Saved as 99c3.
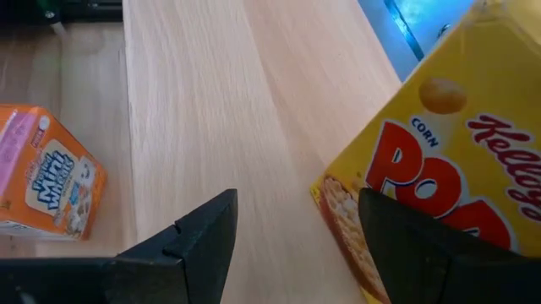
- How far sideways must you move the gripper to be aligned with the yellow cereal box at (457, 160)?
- The horizontal offset in the image from the tool tip to the yellow cereal box at (457, 160) is 4.1 centimetres right.
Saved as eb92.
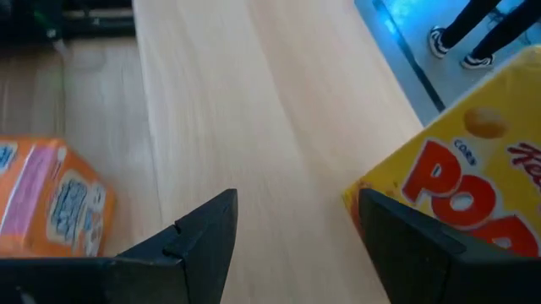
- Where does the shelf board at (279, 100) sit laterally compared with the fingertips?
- Laterally, the shelf board at (279, 100) lies away from the gripper tips by 0.9 centimetres left.
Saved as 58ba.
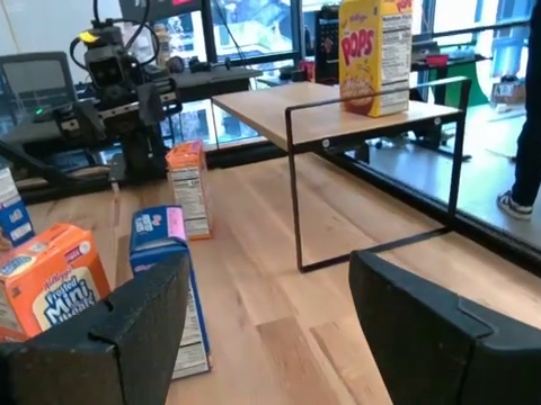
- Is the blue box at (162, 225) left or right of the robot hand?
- Compared with the jaws, the blue box at (162, 225) is off to the left.
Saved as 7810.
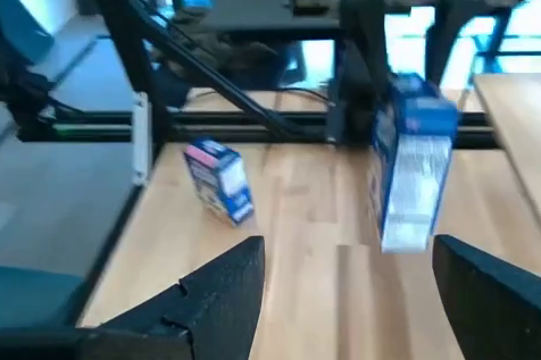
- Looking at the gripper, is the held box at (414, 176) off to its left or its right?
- To line up with the held box at (414, 176), the gripper must shift right.
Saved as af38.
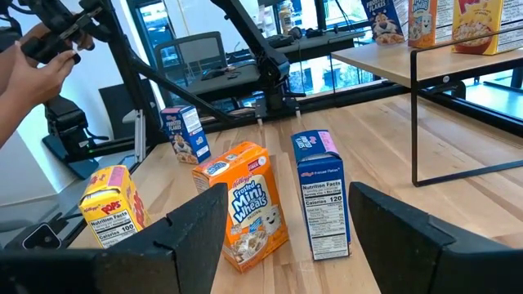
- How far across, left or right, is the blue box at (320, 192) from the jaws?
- The sideways correction needed to align the end effector with the blue box at (320, 192) is 3.8 centimetres right.
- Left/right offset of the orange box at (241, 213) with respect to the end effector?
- In the left-right direction, the orange box at (241, 213) is displaced from the claw by 3.8 centimetres left.
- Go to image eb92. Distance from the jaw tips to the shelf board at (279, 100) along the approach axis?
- The approach-axis offset between the TCP and the shelf board at (279, 100) is 10.1 centimetres.
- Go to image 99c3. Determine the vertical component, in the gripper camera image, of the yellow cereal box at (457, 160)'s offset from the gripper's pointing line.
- Aligning the fingers with the yellow cereal box at (457, 160), as seen in the wrist camera, takes a vertical move of 2.6 centimetres up.
